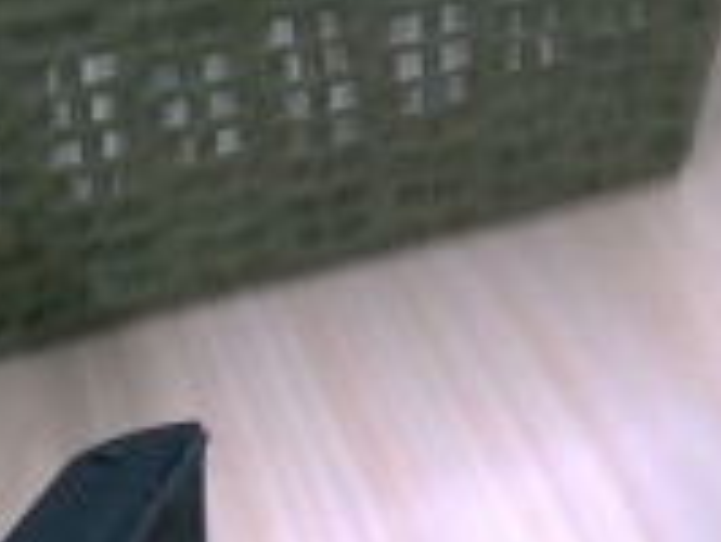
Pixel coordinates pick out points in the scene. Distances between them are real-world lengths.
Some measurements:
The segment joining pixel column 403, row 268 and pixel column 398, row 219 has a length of 1.5 centimetres.
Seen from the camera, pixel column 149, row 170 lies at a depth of 27.4 centimetres.
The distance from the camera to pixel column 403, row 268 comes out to 31.9 centimetres.
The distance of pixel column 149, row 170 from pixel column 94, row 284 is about 3.4 centimetres.
